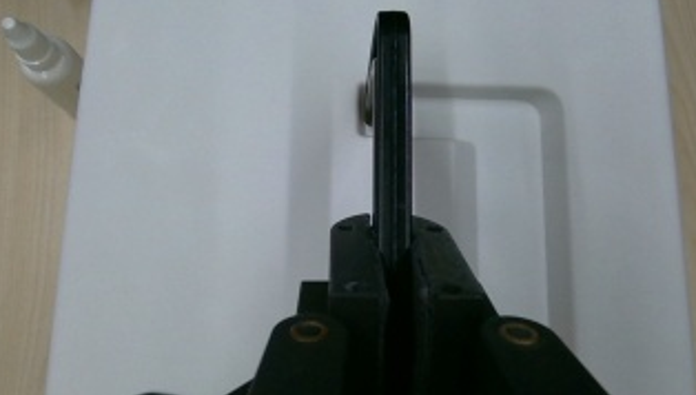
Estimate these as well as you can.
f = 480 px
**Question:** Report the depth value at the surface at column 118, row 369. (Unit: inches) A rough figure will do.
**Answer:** 4 inches.

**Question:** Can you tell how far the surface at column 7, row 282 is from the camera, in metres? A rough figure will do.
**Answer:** Looks like 0.29 metres.

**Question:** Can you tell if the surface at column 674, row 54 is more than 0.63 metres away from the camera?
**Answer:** No.

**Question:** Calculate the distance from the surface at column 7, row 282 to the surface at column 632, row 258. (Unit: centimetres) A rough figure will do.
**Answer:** Just about 33 centimetres.

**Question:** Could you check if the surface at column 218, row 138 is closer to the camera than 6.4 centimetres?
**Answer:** No.

